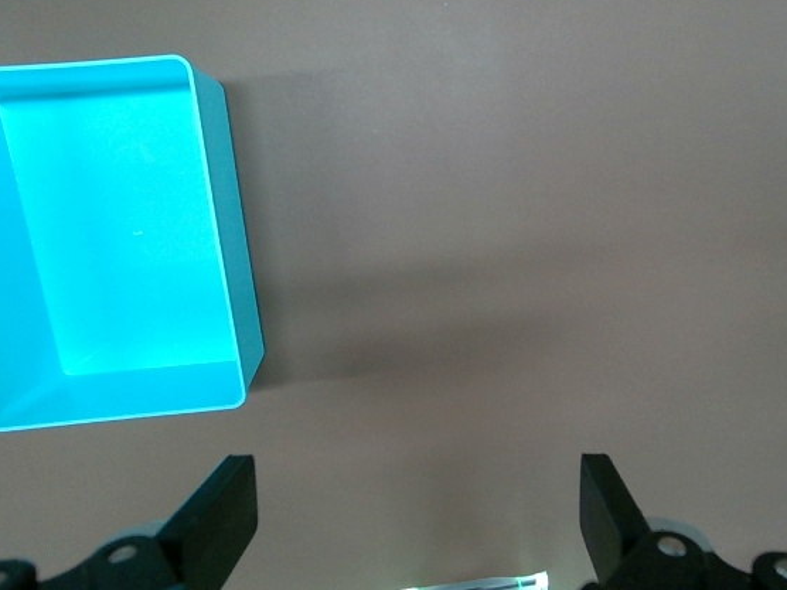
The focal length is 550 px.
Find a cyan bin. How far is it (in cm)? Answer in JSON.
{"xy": [231, 236], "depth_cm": 53.2}
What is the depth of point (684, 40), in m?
0.573
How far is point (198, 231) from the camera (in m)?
0.583
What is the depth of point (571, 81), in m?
0.574
